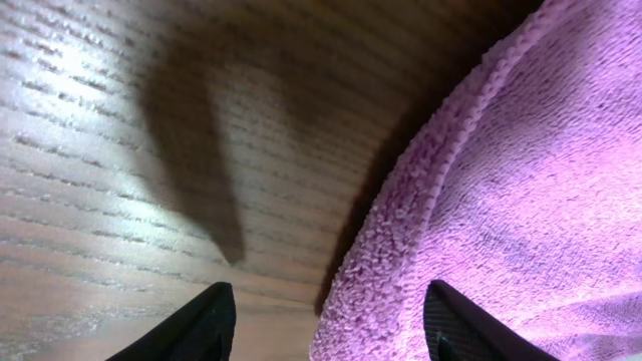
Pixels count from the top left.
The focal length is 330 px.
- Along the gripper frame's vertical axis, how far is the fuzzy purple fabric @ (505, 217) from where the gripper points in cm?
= 1.0 up
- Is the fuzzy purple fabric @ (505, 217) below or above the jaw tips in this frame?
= above
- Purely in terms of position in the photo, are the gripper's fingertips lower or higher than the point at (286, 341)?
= higher
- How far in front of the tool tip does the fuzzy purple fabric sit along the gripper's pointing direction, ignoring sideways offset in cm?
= 2.8
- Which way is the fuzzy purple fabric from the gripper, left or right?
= right
